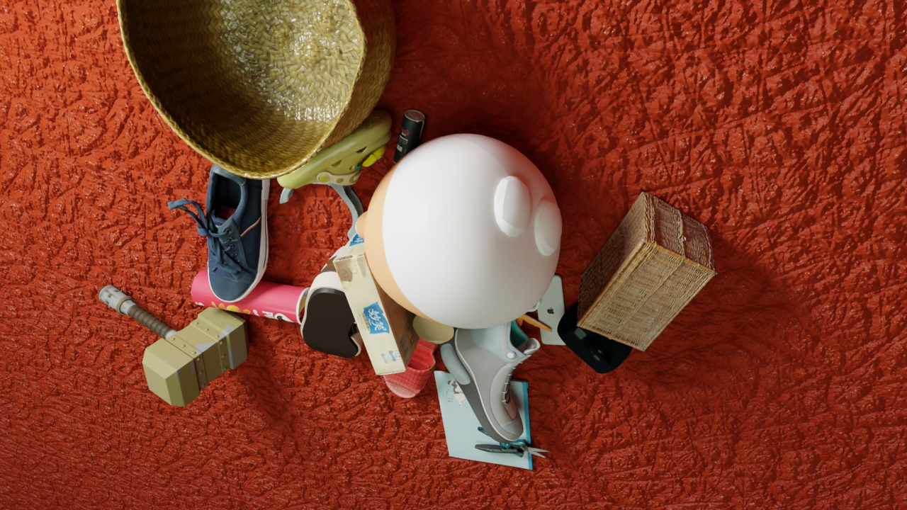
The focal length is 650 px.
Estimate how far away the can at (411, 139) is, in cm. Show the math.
Edges: (409, 109), (397, 162)
Real span across the view: about 7.9 cm
Span in pixels = sqrt((409 - 397)^2 + (162 - 109)^2) = 54 px
Depth = focal length * real span / span in pixels = 650 * 7.9 / 54 = 95.1 cm
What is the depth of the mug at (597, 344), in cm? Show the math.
Edges: (562, 317), (620, 364)
Real span across the view: about 11.8 cm
Span in pixels = sqrt((620 - 562)^2 + (364 - 317)^2) = 75 px
Depth = focal length * real span / span in pixels = 650 * 11.8 / 75 = 102.3 cm
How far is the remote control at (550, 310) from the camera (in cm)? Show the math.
Edges: (554, 275), (554, 345)
Real span across the view: about 11.6 cm
Span in pixels = 345 - 275 = 70 px
Depth = focal length * real span / span in pixels = 650 * 11.6 / 70 = 107.7 cm
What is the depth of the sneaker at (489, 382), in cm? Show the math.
Edges: (503, 323), (502, 442)
Real span across the view: about 20.6 cm
Span in pixels = sqrt((503 - 502)^2 + (442 - 323)^2) = 119 px
Depth = focal length * real span / span in pixels = 650 * 20.6 / 119 = 112.5 cm
